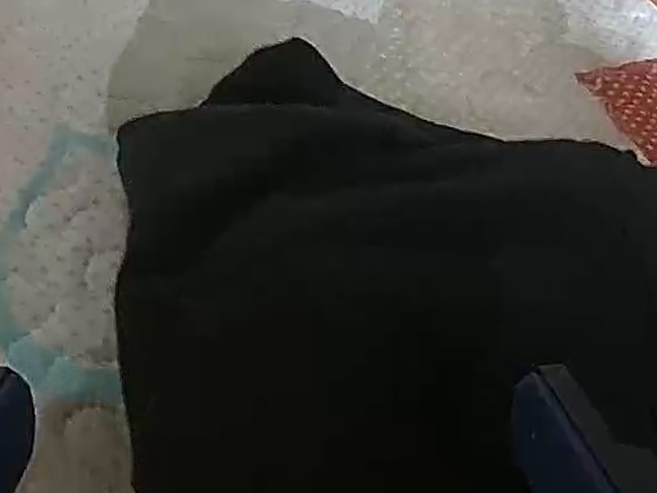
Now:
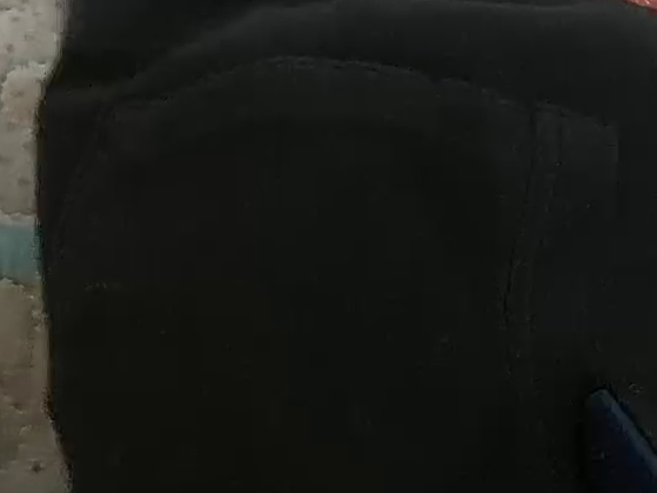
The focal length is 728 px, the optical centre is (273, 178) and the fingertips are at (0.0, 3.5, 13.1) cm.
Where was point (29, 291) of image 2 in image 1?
[116, 414]
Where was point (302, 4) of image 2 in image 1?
[304, 196]
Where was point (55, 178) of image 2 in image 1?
[134, 343]
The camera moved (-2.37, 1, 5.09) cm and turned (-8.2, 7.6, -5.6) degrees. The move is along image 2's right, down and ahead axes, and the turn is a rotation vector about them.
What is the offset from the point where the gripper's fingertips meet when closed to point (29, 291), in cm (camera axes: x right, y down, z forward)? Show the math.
Same point in image 1: (116, 414)
Lens distortion: too large to triangulate
Estimated depth ≈ 12.0 cm
Right of the camera ≈ -4.2 cm
Down from the camera ≈ 2.0 cm
Offset = (right, down, depth) - fingertips = (-4.2, 2.0, 12.0) - (0.0, 3.5, 13.1) = (-4.2, -1.5, -1.1) cm
Is that point where the fingertips would close? maybe
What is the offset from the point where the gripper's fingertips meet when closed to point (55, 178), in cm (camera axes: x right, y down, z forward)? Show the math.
Same point in image 1: (134, 343)
Lens distortion: too large to triangulate
Estimated depth ≈ 11.5 cm
Right of the camera = (x - centre x) * depth / focal length = (55 - 273) * 11.5 / 728 = -3.4 cm
Down from the camera = (y - centre y) * depth / focal length = (178 - 178) * 11.5 / 728 = 0.0 cm
Offset = (right, down, depth) - fingertips = (-3.4, 0.0, 11.5) - (0.0, 3.5, 13.1) = (-3.4, -3.5, -1.6) cm
Is that point where the fingertips would close? no
